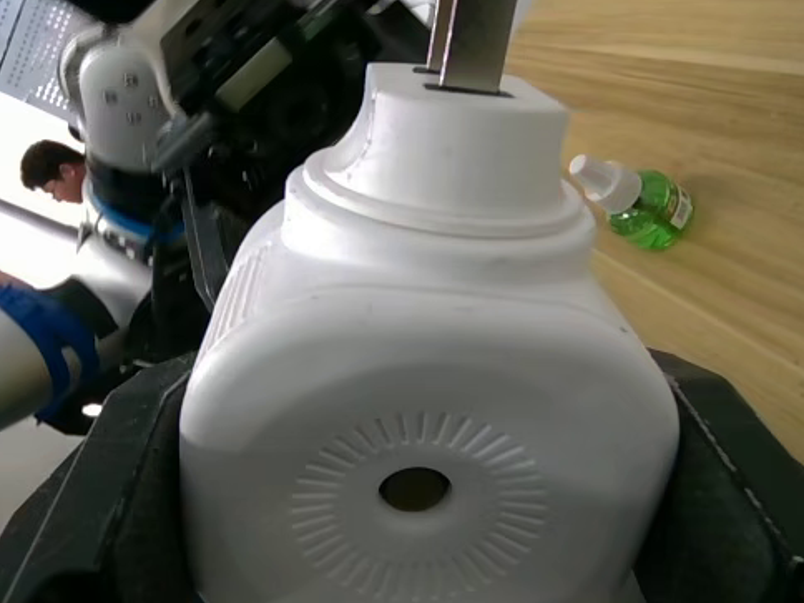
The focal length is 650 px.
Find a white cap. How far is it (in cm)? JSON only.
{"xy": [613, 186], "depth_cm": 40.6}
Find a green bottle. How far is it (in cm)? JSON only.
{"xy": [647, 206], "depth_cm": 41.9}
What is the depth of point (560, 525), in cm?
7.6
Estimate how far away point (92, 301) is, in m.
0.31
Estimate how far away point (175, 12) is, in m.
0.16
